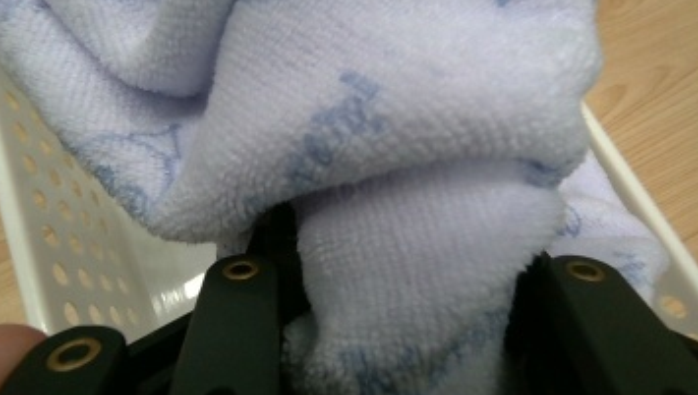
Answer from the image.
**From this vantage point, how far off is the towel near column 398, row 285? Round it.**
approx. 3 inches

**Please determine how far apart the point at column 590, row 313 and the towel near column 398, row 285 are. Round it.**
approx. 1 inch

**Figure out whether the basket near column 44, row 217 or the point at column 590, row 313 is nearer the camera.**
the point at column 590, row 313

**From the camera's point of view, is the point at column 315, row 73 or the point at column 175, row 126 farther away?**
the point at column 175, row 126

